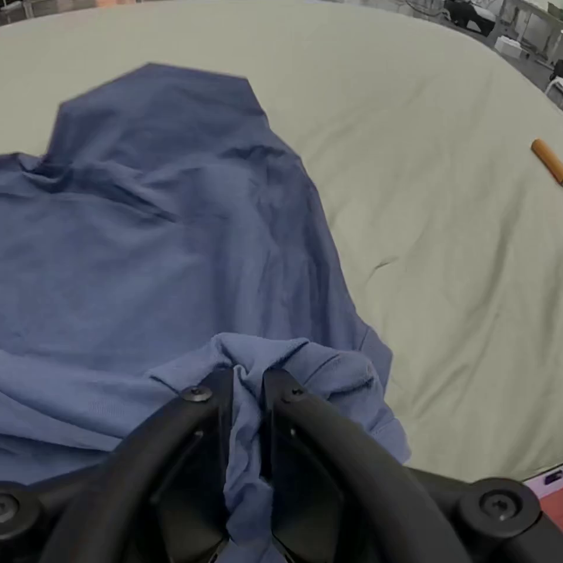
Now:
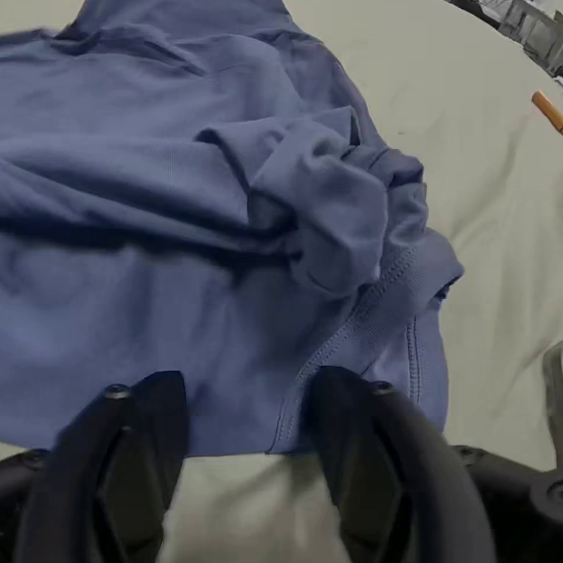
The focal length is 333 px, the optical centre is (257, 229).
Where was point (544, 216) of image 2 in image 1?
[528, 330]
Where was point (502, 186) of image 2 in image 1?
[485, 307]
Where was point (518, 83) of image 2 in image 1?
[515, 130]
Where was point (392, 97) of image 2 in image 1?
[373, 214]
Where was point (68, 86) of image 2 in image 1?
[49, 240]
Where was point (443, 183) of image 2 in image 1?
[419, 329]
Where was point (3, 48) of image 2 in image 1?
out of view
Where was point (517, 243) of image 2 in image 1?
[490, 379]
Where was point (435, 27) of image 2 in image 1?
[427, 74]
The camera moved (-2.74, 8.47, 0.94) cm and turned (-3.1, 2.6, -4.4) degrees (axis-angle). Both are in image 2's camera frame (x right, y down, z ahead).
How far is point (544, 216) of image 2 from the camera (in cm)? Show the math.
Match in image 1: (528, 330)
Lens distortion: too large to triangulate
Depth by eye ≈ 18.1 cm
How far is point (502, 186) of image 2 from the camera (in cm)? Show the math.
Match in image 1: (485, 307)
Lens distortion: too large to triangulate
Depth by eye ≈ 19.1 cm
